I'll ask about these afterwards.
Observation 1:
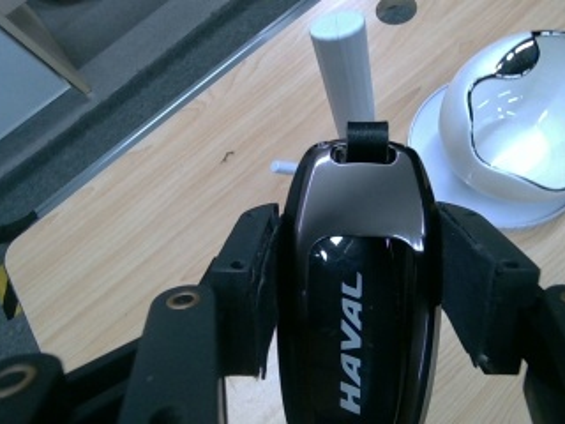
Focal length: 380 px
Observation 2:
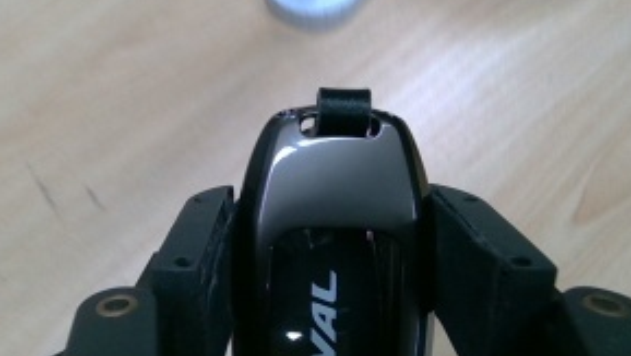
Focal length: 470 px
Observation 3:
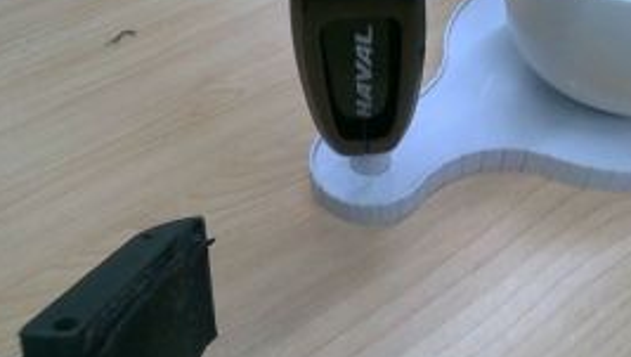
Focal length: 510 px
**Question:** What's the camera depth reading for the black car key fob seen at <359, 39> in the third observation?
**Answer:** 15.6 centimeters

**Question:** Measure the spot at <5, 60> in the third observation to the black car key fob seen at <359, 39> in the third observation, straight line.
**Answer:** 26.8 centimeters

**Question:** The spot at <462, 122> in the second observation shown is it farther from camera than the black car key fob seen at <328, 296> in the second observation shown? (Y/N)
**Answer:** Y

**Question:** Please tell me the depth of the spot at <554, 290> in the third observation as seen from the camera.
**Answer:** 20.6 centimeters

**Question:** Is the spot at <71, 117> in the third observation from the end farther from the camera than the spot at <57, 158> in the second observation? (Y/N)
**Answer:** Y

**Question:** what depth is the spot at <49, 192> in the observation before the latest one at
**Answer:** 24.5 centimeters

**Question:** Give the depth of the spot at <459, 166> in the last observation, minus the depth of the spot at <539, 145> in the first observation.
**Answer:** -9.2 centimeters

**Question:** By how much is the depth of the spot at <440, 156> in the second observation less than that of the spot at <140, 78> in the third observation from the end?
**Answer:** 112.3 centimeters

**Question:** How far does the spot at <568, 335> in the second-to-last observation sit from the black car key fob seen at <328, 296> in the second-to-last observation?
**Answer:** 4.1 centimeters

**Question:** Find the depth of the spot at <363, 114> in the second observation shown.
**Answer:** 10.0 centimeters

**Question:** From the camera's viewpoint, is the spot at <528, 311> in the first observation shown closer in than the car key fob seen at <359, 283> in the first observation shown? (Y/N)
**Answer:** Y

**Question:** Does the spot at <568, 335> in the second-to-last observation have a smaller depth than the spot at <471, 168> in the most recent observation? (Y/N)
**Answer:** Y

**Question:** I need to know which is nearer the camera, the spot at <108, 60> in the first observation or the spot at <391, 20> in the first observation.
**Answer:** the spot at <391, 20> in the first observation

